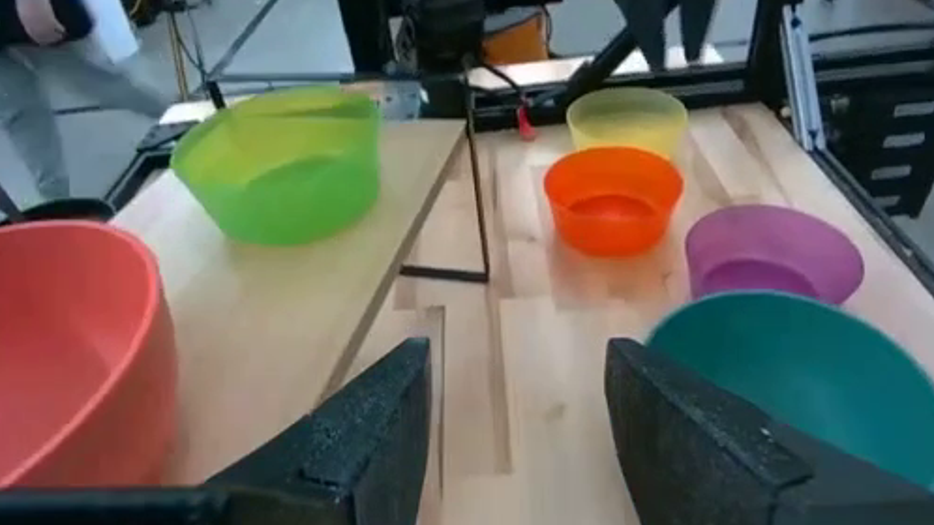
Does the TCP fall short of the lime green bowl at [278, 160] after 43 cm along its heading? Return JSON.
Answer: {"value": false}
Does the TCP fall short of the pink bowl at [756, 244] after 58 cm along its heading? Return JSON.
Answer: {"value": false}
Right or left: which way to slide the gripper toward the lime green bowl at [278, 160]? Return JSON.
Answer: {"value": "left"}
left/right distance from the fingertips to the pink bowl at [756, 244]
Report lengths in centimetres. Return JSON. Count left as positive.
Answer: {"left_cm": -22.1}
